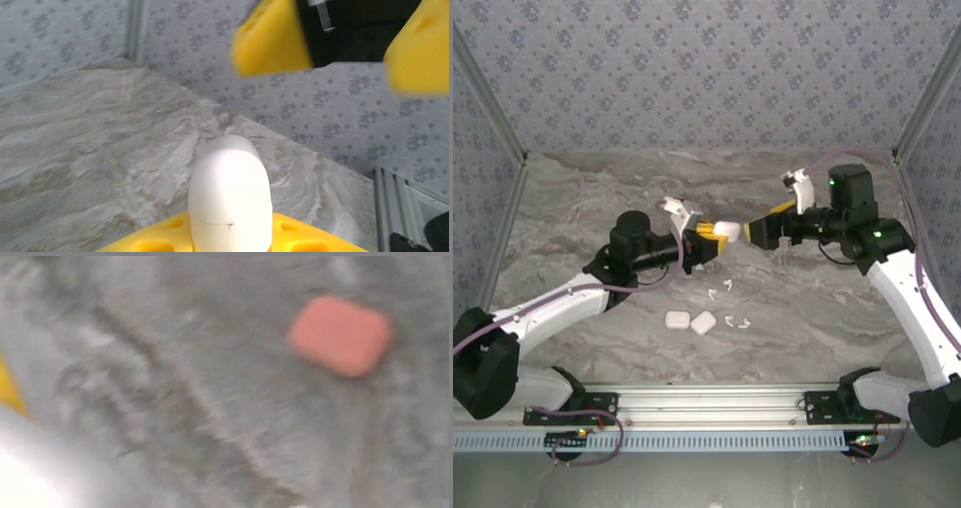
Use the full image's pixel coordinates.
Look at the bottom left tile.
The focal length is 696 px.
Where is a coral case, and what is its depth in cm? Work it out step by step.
Position in the image: (341, 334)
Edge pixels: (296, 317), (384, 353)
Apparent size = √((384 − 296)² + (353 − 317)²) = 95 px
Physical size ≈ 6.0 cm
Depth = focal length × physical size ÷ apparent size = 696 × 6.0 ÷ 95 = 44.0 cm
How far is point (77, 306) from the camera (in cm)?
57.5
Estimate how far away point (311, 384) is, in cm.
44.0
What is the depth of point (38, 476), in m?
0.15
